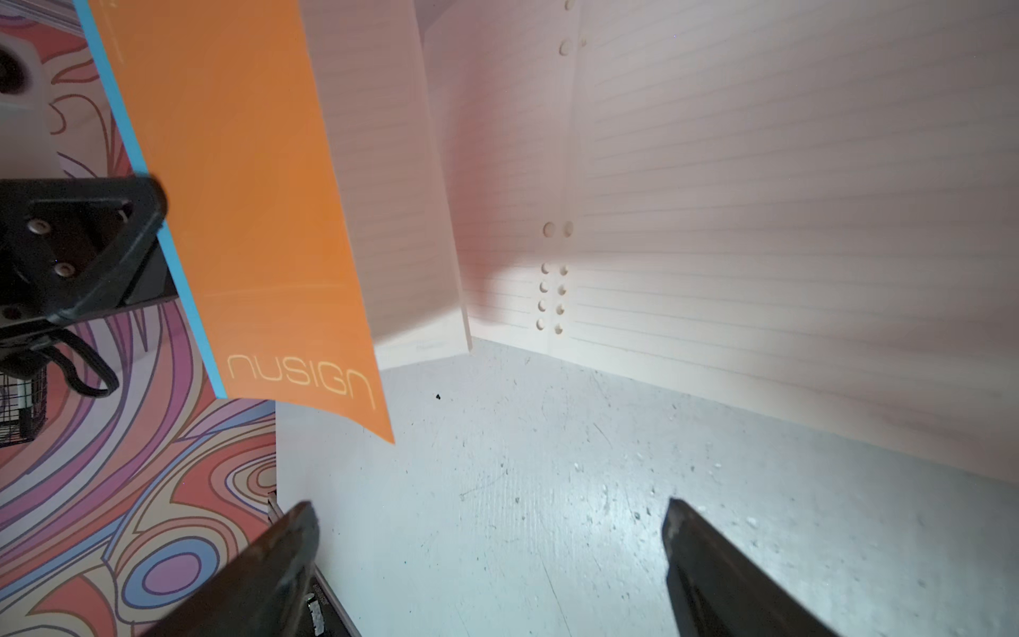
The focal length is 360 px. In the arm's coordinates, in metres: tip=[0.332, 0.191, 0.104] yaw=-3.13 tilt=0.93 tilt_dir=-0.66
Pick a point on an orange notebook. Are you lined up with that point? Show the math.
Orange notebook: at (302, 319)
Going straight down, the gripper lands at: (646, 449)
Gap right in the picture ≈ -0.097 m
Gap up in the picture ≈ 0.053 m
Picture right, in the arm's axes = (cos(yaw), sin(yaw)) = (cos(-3.13), sin(-3.13)) = (-1.000, -0.012)
Picture up, in the arm's axes = (-sin(yaw), cos(yaw)) = (0.012, -1.000)
Move = gap right × picture right + gap up × picture up = -0.097 × (-1.000, -0.012) + 0.053 × (0.012, -1.000) = (0.098, -0.052) m
Target = tip + move = (0.332, 0.191) + (0.098, -0.052) = (0.430, 0.139) m
Length of the move = √(0.098² + (-0.052)²) = 0.111 m
Lined up (within 0.02 m)? 0.111 ≥ 0.02, so no
